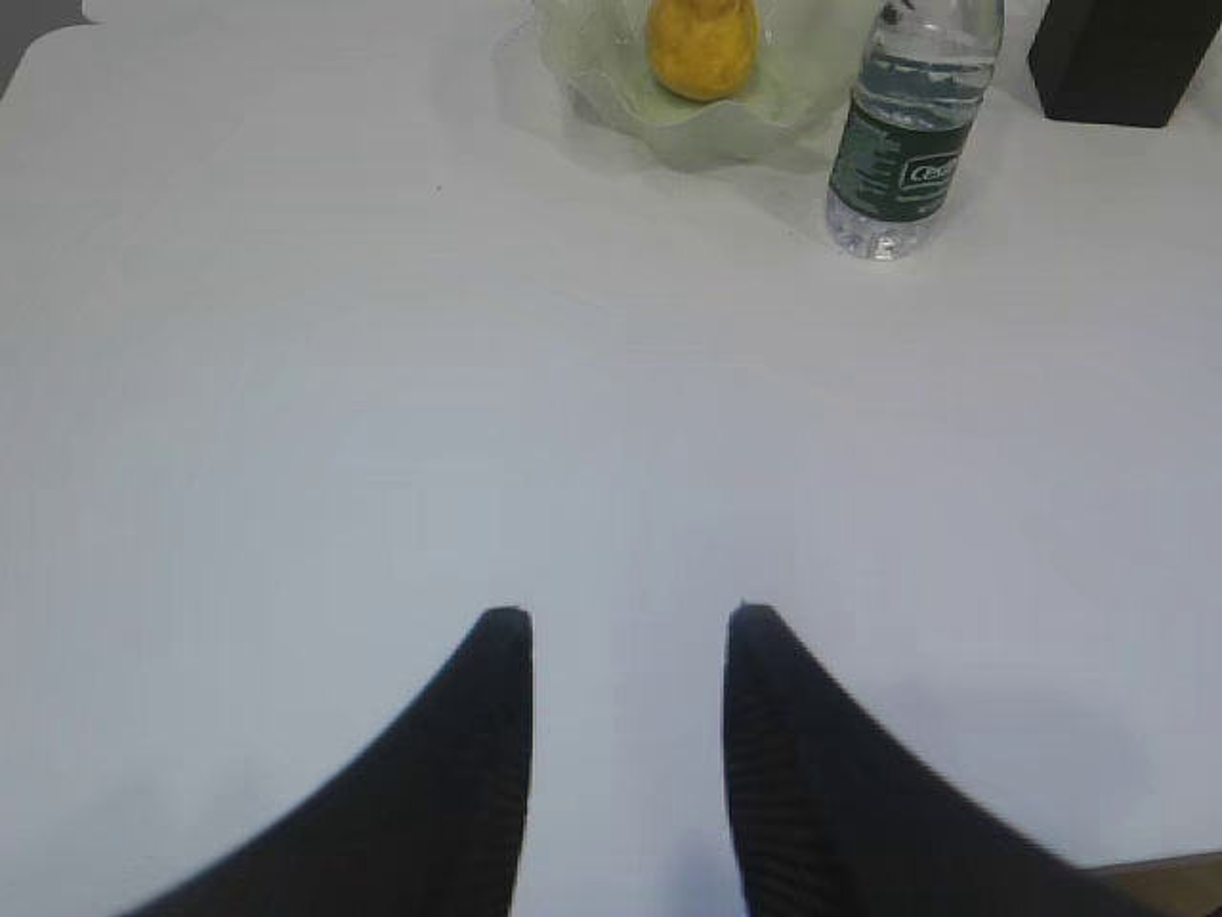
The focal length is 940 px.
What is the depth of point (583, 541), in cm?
38.5
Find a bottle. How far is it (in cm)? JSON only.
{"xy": [930, 52], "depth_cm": 41.2}
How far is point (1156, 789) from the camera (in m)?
0.330
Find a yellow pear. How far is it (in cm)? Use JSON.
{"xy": [701, 39], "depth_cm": 54.3}
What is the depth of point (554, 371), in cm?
44.3
